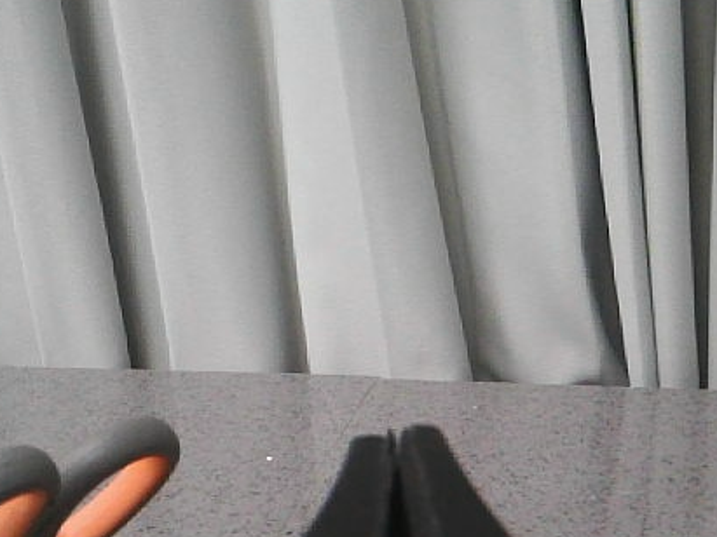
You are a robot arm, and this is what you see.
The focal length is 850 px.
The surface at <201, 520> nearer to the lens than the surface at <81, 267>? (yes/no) Yes.
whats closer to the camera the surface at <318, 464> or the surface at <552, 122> The surface at <318, 464>.
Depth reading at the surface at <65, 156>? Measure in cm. 68.4 centimetres.
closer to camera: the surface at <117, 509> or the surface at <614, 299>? The surface at <117, 509>.
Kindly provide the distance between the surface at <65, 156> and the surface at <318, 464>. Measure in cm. 33.4 centimetres.
